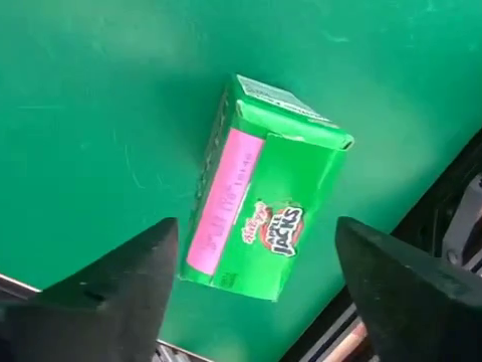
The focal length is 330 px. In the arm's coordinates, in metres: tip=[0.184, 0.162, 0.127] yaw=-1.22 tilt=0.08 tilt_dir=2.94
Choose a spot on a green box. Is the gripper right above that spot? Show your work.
Green box: at (277, 147)
Spot straight below the gripper: (264, 228)
Gap right in the image ≈ 0.003 m
Gap up in the image ≈ 0.029 m
Image right, in the arm's axes = (cos(yaw), sin(yaw)) = (cos(-1.22), sin(-1.22)) = (0.344, -0.939)
Image up, in the arm's axes = (-sin(yaw), cos(yaw)) = (0.939, 0.344)
Move = gap right × image right + gap up × image up = 0.003 × (0.344, -0.939) + 0.029 × (0.939, 0.344) = (0.028, 0.007) m
New position = tip + move = (0.184, 0.162) + (0.028, 0.007) = (0.212, 0.169) m
Distance to move = √(0.028² + 0.007²) = 0.029 m
Lined up (within 0.02 m)? 0.029 ≥ 0.02, so no
